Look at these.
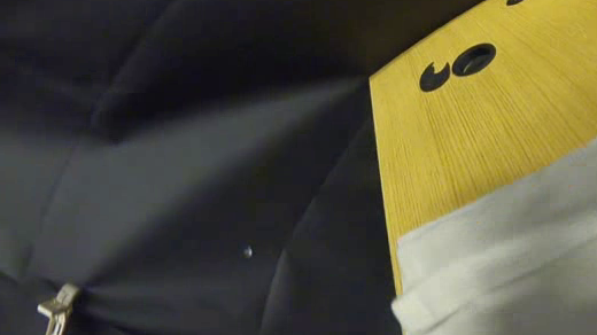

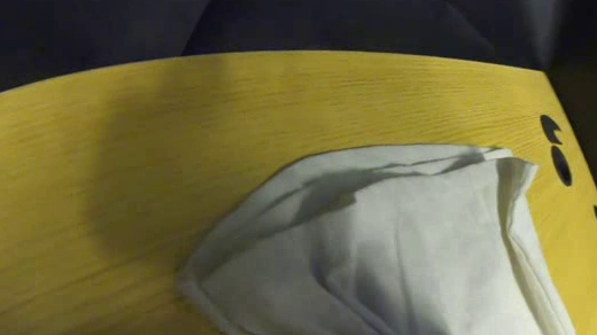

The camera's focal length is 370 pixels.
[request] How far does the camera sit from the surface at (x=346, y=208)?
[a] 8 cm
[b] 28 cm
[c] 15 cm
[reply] c
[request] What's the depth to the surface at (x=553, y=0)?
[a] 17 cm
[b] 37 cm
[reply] b
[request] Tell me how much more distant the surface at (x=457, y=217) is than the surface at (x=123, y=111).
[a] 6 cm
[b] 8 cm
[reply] a
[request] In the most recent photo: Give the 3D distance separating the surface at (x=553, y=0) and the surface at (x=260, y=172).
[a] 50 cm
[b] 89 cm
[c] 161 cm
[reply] a
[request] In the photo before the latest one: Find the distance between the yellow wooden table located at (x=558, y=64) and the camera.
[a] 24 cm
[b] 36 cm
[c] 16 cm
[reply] a
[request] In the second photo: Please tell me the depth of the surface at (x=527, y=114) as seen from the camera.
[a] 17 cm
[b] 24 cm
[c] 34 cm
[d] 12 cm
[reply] c
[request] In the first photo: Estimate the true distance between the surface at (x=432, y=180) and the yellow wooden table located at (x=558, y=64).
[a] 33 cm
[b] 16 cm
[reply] b
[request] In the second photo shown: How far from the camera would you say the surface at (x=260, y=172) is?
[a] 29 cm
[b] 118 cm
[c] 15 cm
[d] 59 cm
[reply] c
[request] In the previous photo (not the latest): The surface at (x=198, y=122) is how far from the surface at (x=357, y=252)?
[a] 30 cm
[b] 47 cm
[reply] a
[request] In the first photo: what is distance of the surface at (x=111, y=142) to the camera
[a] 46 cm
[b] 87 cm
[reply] a
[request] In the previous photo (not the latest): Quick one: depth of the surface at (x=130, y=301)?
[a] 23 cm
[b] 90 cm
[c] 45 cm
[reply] c
